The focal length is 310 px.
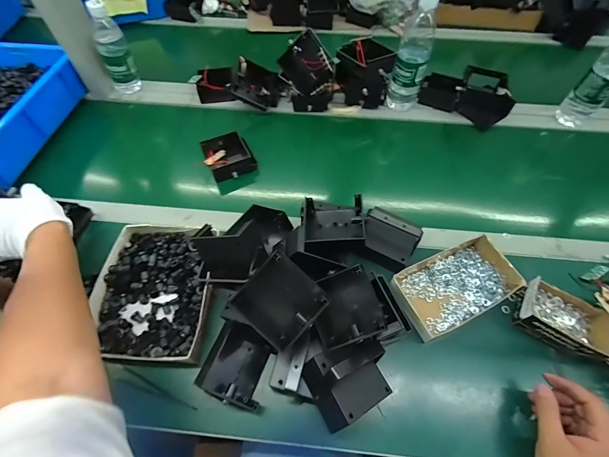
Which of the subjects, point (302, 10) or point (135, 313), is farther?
point (302, 10)

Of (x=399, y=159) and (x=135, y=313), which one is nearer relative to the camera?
(x=135, y=313)

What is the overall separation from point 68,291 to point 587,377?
0.680 m

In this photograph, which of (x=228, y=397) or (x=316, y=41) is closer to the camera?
(x=228, y=397)

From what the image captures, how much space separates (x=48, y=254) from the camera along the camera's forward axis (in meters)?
0.380

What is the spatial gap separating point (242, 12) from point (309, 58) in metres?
0.464

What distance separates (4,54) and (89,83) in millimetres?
198

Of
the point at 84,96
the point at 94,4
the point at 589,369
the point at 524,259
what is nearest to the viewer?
the point at 589,369

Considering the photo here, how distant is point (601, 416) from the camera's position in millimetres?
338

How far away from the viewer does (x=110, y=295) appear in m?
0.466

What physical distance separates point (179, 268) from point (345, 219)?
26.9cm

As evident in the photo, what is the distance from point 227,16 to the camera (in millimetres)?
958

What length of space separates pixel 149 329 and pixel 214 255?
148 mm

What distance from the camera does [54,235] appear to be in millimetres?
407

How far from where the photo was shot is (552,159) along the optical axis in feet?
2.563

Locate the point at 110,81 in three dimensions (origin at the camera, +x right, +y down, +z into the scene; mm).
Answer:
(-449, -339, 720)

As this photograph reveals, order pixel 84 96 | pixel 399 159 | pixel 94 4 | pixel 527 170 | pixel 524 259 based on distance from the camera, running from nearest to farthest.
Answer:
pixel 524 259 < pixel 94 4 < pixel 84 96 < pixel 527 170 < pixel 399 159

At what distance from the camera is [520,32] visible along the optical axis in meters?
0.888

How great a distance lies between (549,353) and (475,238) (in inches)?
7.44

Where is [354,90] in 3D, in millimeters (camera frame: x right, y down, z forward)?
(108, -297, 668)

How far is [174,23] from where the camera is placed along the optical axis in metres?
0.942

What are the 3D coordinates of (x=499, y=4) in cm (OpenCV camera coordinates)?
(54.8, -62.8, 87.0)

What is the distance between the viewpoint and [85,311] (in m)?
0.361
